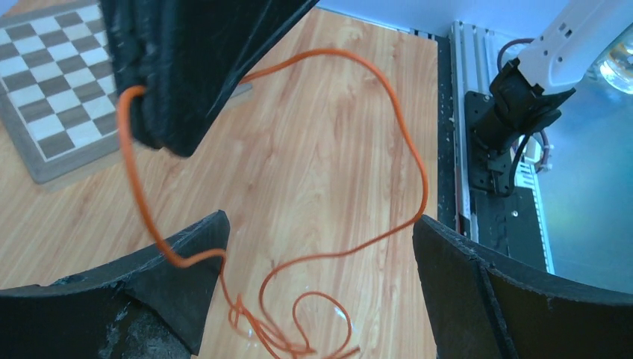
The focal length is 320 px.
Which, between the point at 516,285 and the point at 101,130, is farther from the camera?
the point at 101,130

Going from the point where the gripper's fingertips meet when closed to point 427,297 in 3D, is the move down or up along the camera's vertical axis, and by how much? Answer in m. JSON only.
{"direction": "down", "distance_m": 0.028}

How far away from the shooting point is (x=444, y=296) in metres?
0.11

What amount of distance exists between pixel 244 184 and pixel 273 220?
6.3cm

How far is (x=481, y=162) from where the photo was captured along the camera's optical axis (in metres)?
0.50

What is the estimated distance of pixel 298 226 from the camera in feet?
1.35

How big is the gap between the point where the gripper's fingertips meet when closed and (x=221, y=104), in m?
0.08

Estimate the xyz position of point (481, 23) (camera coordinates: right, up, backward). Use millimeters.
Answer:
(342, 341, -685)

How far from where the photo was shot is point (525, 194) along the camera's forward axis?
49.2cm

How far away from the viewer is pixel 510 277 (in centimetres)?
7.9

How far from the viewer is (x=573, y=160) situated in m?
0.55

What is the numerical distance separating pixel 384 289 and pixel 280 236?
142mm

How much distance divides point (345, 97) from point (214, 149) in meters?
0.23

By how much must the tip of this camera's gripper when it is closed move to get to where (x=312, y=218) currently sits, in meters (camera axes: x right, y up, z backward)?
(-0.012, -0.030, -0.272)

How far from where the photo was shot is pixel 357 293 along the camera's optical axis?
385mm

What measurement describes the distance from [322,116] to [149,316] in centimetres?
44.8

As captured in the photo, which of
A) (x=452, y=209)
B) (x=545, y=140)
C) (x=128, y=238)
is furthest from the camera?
(x=545, y=140)

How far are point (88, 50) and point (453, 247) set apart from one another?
0.56 m

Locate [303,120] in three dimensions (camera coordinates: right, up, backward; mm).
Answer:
(-29, 95, -494)

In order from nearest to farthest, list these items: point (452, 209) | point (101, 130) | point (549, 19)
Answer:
point (101, 130) < point (452, 209) < point (549, 19)

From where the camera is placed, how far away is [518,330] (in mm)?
70

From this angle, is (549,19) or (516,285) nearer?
(516,285)

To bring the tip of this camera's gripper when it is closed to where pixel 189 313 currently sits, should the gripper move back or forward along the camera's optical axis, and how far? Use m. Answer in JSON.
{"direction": "back", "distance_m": 0.044}

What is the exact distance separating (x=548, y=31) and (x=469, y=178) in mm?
211

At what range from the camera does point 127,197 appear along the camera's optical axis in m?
0.39

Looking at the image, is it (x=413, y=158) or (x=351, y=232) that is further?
(x=413, y=158)

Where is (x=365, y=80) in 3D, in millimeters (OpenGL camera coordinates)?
(75, 177, -559)
